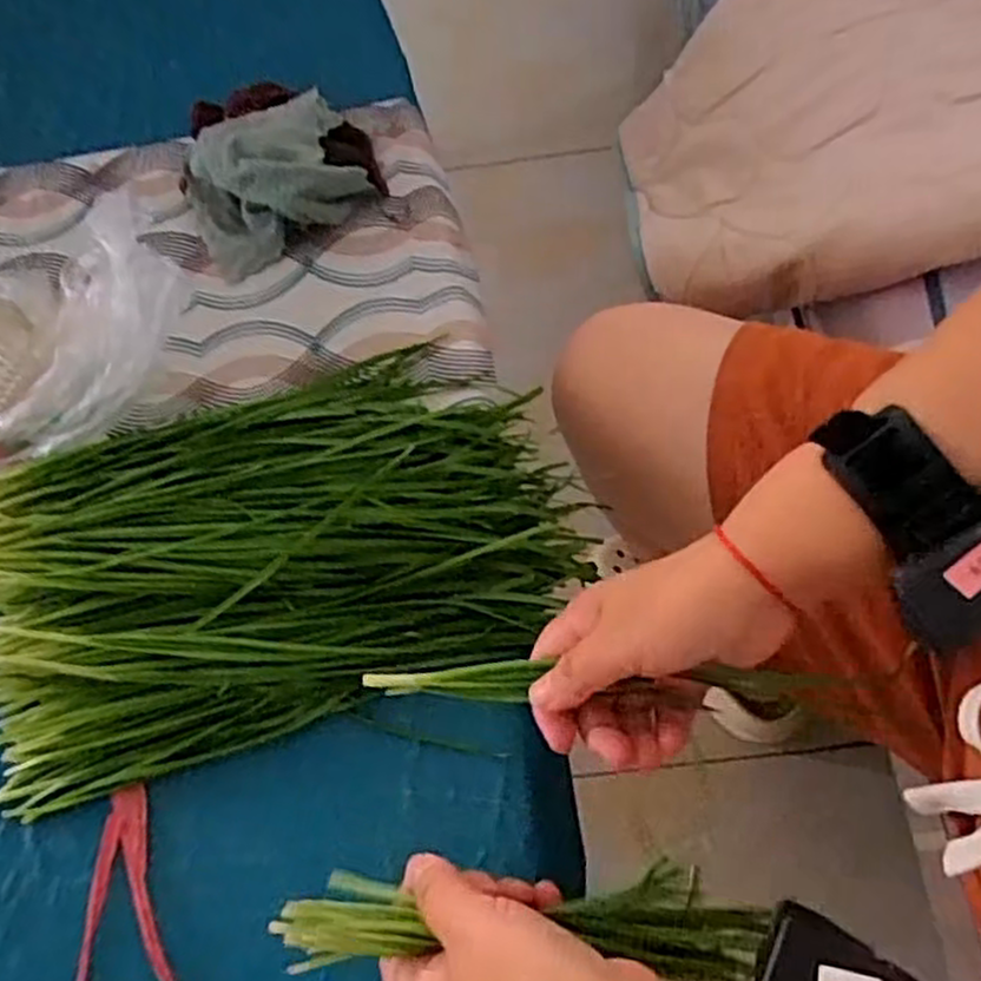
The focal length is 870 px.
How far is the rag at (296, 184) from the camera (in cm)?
59.0
